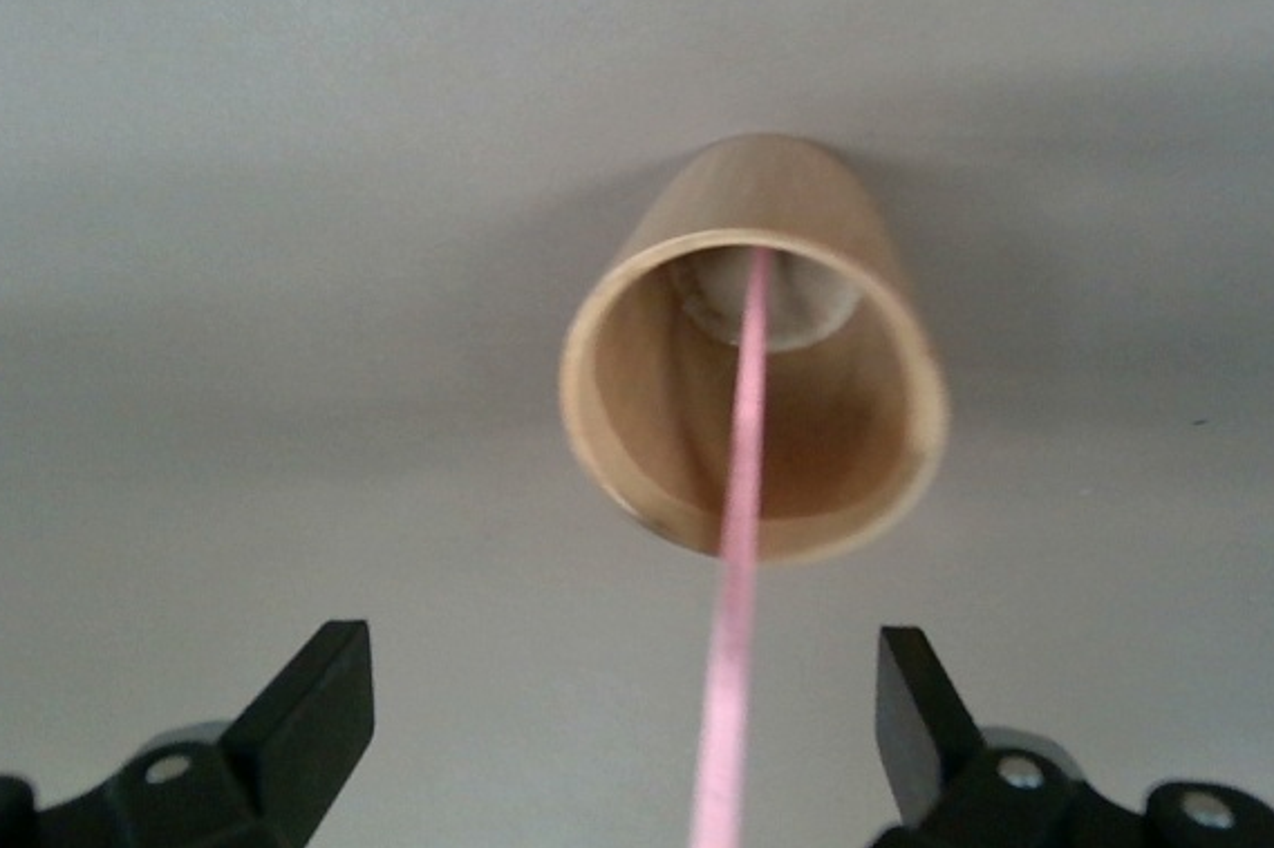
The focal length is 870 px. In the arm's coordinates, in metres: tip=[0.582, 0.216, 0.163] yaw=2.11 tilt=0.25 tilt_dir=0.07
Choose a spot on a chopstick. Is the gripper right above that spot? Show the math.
Chopstick: pixel (731, 643)
Going straight down, the gripper lands at: (659, 540)
Error right in the image ≈ 0.017 m
Error up in the image ≈ -0.009 m
Image right, in the arm's axes = (cos(yaw), sin(yaw)) = (cos(2.11), sin(2.11)) = (-0.513, 0.858)
Image up, in the arm's axes = (-sin(yaw), cos(yaw)) = (-0.858, -0.513)
Move = error right × image right + error up × image up = 0.017 × (-0.513, 0.858) + (-0.009) × (-0.858, -0.513) = (-0.001, 0.019) m
New position = tip + move = (0.582, 0.216) + (-0.001, 0.019) = (0.581, 0.235) m
Distance to move = √((-0.001)² + 0.019²) = 0.019 m
Lined up (within 0.02 m)? 0.019 < 0.02, so yes
